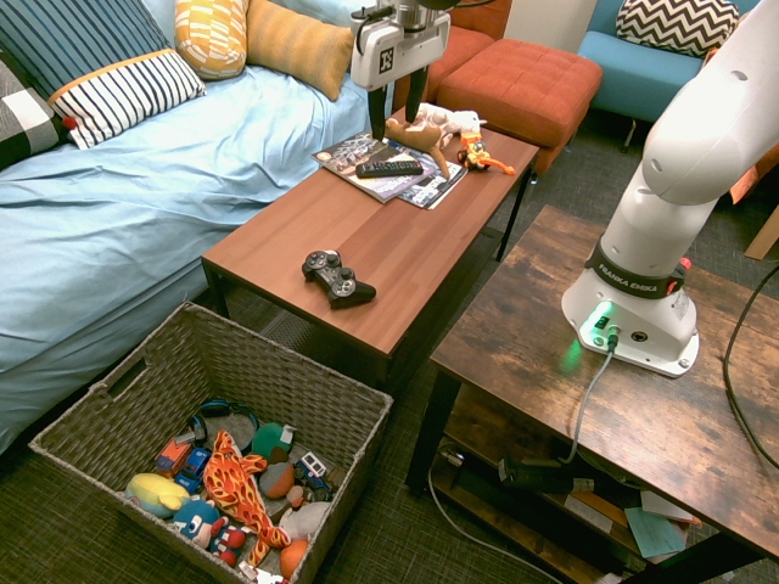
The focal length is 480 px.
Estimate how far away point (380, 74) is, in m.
0.666
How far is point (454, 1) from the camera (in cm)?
52.4
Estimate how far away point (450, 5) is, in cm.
53.0
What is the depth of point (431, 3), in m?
0.530
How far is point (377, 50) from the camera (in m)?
0.636
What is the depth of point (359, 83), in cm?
66.4
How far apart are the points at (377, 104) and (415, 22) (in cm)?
12.2
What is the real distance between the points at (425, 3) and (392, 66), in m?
0.149
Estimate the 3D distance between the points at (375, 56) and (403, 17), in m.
0.064
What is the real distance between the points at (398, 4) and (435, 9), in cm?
11.0
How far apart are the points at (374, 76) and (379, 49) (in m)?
0.034
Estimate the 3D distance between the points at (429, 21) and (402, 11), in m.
0.043
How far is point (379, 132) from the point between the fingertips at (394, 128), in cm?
5.1
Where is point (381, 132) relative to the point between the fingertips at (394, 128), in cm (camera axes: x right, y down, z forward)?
-2.2, 2.1, -4.3
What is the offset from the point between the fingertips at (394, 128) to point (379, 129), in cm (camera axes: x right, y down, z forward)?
-2.6, 1.7, -4.4
